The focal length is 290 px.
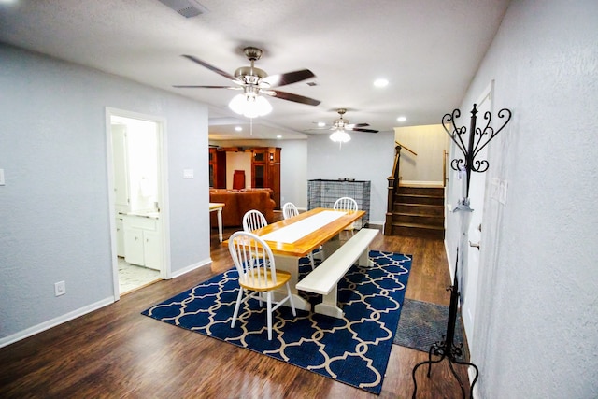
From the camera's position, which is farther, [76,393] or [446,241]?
[446,241]

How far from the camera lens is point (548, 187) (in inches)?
38.1

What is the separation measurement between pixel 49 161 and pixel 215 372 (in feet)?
7.38

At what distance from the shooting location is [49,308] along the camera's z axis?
101 inches

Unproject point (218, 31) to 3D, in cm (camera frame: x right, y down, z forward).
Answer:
(-54, -112, 194)

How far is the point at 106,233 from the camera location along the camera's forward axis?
9.75ft

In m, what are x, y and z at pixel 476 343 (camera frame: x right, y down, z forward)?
(1.17, 0.95, 1.91)

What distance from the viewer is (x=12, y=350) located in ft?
7.30

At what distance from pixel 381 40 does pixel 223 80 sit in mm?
1675

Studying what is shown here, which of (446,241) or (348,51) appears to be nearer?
(348,51)

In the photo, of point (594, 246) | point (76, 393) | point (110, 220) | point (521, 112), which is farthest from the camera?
point (110, 220)

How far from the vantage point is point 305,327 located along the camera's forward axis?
2582mm

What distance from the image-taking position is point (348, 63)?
251 centimetres

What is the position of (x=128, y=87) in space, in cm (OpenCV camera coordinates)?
(-181, -119, 307)

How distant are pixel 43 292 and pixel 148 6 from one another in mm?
2487

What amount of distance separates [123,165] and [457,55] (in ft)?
14.0

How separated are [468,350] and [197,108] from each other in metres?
4.02

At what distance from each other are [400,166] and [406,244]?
3.41m

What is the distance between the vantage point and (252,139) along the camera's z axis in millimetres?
9703

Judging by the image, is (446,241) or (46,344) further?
(446,241)

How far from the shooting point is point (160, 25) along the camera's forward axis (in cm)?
187

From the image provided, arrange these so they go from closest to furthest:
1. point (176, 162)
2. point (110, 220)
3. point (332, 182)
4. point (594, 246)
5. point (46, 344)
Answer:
point (594, 246), point (46, 344), point (110, 220), point (176, 162), point (332, 182)

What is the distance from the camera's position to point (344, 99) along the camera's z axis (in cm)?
380
